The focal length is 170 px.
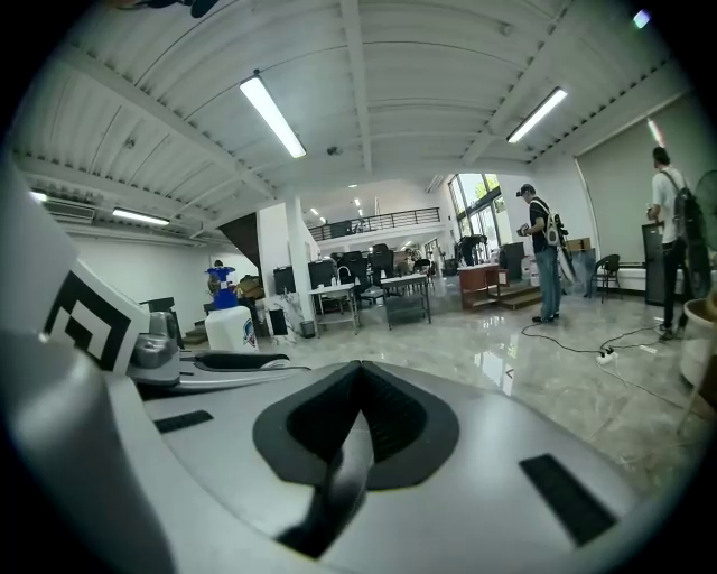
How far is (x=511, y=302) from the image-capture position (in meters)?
2.412

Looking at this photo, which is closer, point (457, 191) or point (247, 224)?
point (247, 224)

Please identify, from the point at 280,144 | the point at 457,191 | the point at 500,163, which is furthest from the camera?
the point at 457,191

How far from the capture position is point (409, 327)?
264.9 centimetres

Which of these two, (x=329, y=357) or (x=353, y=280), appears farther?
(x=353, y=280)

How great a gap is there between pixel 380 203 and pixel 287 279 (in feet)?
11.853

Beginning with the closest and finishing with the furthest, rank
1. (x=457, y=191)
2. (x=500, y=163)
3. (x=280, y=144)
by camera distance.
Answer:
(x=280, y=144)
(x=500, y=163)
(x=457, y=191)

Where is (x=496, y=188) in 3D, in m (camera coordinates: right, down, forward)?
(4.001, -2.721, 3.855)

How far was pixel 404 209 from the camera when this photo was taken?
4973 mm

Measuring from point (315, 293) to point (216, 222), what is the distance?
306.7 centimetres

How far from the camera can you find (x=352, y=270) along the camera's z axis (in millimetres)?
3374

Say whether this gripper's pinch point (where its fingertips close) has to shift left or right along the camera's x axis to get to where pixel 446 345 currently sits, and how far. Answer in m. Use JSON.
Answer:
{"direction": "right", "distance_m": 1.038}

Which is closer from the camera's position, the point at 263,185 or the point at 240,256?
the point at 263,185

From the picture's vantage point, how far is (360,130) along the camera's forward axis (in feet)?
6.388

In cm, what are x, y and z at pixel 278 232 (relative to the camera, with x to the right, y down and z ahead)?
(-210.4, -122.2, 395.6)

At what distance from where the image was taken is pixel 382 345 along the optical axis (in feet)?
7.179

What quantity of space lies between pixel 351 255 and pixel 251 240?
9.017ft

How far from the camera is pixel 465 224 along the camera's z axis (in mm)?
4890

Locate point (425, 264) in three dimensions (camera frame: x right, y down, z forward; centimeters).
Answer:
(164.1, -43.5, 420.8)

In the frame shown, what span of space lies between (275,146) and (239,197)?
169.4 cm

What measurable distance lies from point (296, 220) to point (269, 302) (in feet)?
5.245

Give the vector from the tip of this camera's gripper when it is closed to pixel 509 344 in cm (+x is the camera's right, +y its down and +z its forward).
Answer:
(164.9, 65.9, 136.0)

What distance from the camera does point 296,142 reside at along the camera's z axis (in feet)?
5.309

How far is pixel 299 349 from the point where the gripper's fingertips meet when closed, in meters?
2.667

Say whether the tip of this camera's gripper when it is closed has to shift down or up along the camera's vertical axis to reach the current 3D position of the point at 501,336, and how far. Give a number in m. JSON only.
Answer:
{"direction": "down", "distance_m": 0.637}

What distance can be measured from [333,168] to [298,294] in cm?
243.8

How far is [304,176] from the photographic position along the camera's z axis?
2.875 metres
